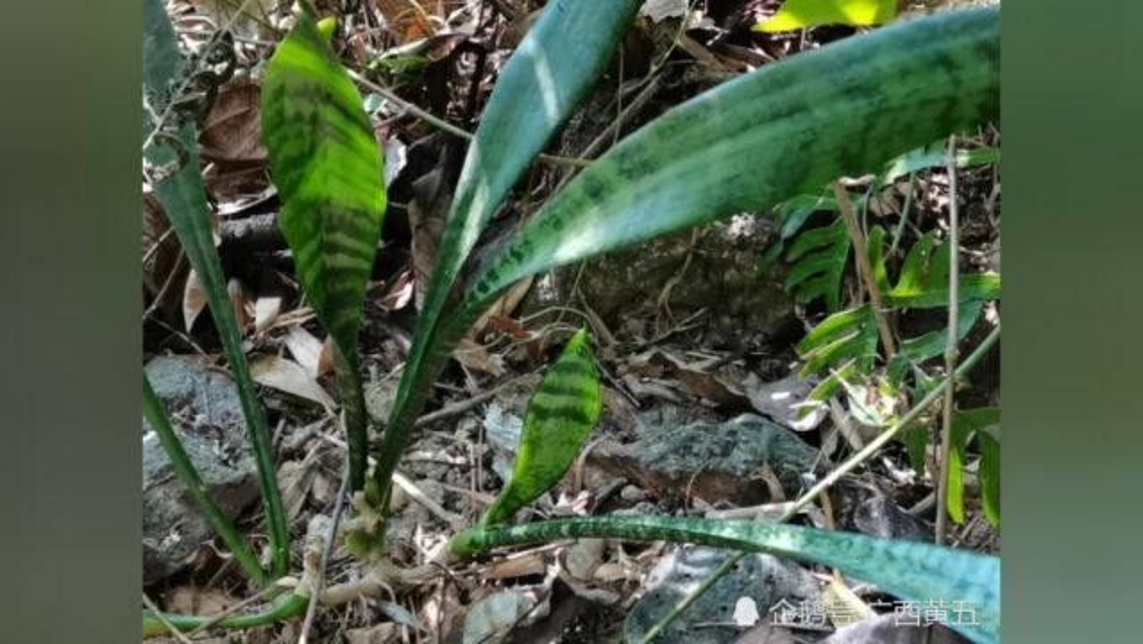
Report the point-to-point distance between the spot at pixel (464, 415) and the thin stick at (950, 340). (in centimeters) Leave out the unit.
=> 30.5
Say how far the gray rock at (689, 290) is from the pointed leaf tip at (553, 428). (in centimeters) Leave out the unit.
=> 13.0
What distance separates the pointed leaf tip at (553, 428) from the camera (centimeters)? Leave out the unit.
=> 103.6
Determine whether the curled dry leaf at (235, 144) is positioned at a distance of less than 50 centimeters from the camera.
=> no
If you stretched a string from the striped green leaf at (768, 140) straight to the curled dry leaf at (235, 144), how long would it be (centimeters)? Leave out the unit.
=> 34.3
Range to the gray rock at (689, 290) (centimeters)? Leave out the unit.
=> 108.8
Estimate the camera's range to the striped green leaf at (768, 140). (in centimeters) Leave out the unit.
=> 91.4
